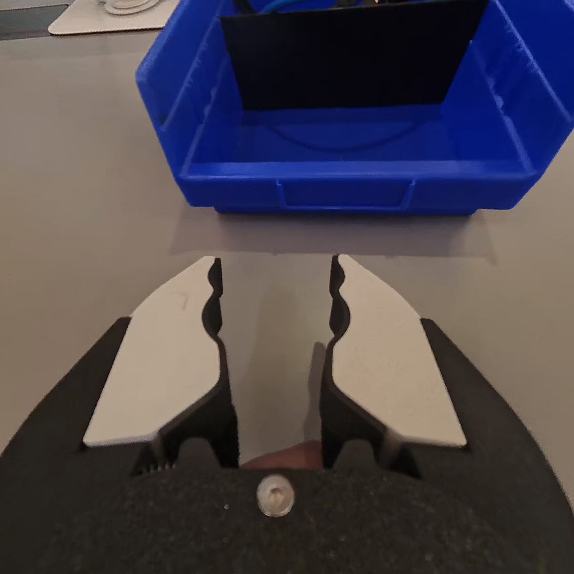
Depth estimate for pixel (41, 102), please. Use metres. Depth: 0.342 m.
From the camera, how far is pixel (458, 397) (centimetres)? The camera is 7.1 cm from pixel (458, 397).
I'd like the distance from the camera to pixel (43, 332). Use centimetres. Estimated at 19.7 cm.
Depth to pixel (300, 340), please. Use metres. It's about 0.184 m away.
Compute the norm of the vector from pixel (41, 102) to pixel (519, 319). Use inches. roughly 19.7 in
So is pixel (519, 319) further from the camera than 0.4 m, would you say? Nope.
